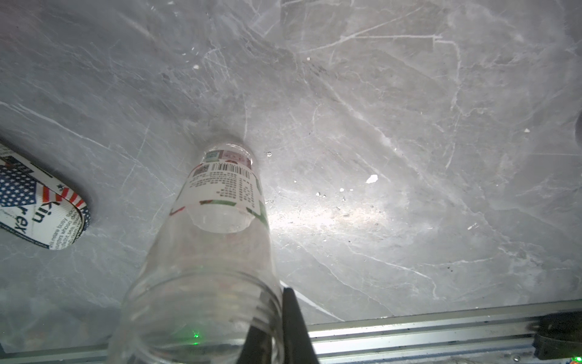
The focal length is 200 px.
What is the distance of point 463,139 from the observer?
0.22m

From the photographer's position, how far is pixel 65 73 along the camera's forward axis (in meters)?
0.18

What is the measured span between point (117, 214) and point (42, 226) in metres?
0.06

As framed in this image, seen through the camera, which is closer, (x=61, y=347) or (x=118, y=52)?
(x=118, y=52)

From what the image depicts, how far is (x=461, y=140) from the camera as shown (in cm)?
22.3

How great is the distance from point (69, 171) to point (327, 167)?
0.878 feet

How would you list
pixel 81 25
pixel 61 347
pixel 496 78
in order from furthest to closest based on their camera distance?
pixel 61 347, pixel 496 78, pixel 81 25

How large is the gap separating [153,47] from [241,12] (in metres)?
0.09

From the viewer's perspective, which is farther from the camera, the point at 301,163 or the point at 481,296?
the point at 481,296

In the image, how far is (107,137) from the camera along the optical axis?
20.1 centimetres

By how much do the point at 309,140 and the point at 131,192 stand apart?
7.69 inches

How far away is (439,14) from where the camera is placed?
19.1cm

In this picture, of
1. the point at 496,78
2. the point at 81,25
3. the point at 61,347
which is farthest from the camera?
the point at 61,347

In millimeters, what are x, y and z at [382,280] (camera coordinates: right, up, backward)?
(133, -118, -264)

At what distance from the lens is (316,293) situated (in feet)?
0.86

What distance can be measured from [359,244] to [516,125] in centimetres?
21.0

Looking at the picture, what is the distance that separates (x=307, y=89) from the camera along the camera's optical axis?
201 millimetres

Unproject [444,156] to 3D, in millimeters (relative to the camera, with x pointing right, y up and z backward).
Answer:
(182, 29, -226)

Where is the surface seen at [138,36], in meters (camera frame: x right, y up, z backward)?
(-0.128, 0.123, -0.181)

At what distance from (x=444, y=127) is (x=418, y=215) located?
0.10 meters

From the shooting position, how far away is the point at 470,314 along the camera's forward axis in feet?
0.94

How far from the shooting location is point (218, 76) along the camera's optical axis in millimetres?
193

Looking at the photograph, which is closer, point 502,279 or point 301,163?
point 301,163
